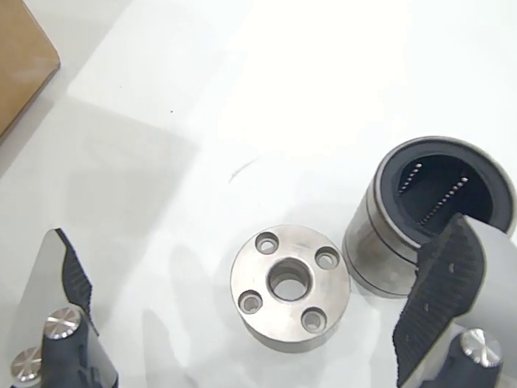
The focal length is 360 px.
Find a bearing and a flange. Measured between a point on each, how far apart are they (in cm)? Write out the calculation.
Bearing: at (383, 244), depth ≈ 13.5 cm
Flange: at (302, 301), depth ≈ 16.0 cm
Offset across the image ≈ 3.9 cm
Depth offset = 16.0 - 13.5 = 2.5 cm
Total distance = √(offset across the image² + depth offset²) = √(3.9² + 2.5²) = 4.6 cm
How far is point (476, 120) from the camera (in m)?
0.216
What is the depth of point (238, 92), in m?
0.243
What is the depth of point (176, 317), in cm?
18.6
